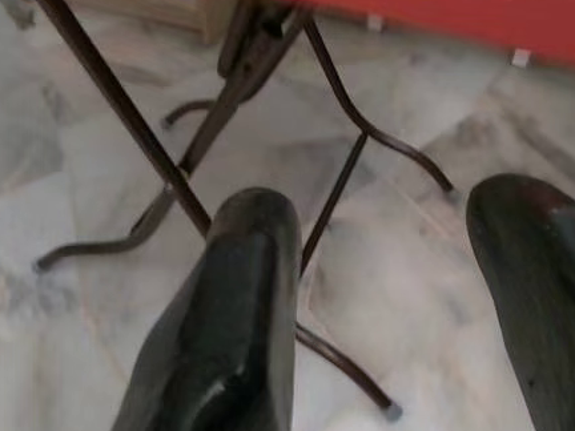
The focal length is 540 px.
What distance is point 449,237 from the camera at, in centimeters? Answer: 103.4 centimeters
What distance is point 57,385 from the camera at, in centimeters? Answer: 82.0 centimeters
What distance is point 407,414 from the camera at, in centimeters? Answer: 79.0 centimeters
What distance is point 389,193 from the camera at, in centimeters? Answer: 111.3 centimeters
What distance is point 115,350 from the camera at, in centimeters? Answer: 85.8 centimeters
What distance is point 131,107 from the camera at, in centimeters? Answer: 63.3 centimeters
